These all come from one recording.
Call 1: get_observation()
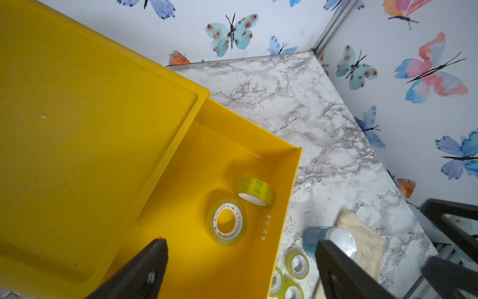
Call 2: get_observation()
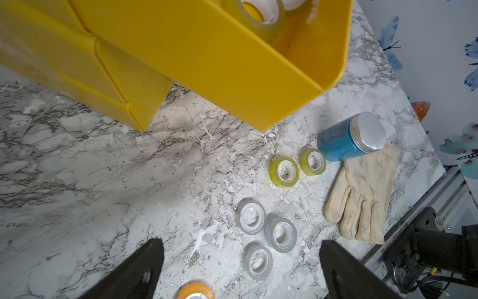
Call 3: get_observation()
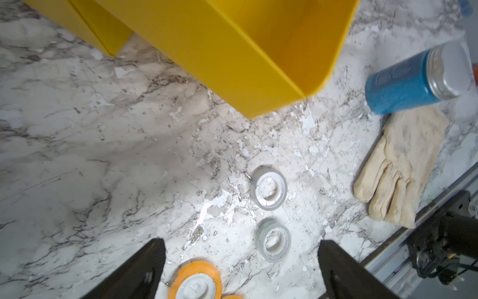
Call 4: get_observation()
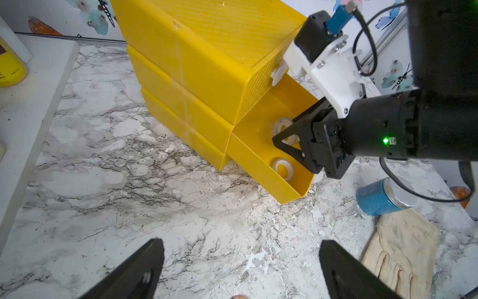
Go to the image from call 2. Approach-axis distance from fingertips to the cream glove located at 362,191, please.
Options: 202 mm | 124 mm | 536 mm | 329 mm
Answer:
202 mm
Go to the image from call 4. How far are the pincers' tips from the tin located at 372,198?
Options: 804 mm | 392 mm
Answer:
392 mm
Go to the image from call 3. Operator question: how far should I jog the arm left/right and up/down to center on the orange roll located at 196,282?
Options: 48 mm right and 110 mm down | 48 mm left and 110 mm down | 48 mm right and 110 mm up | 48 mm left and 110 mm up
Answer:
48 mm left and 110 mm down
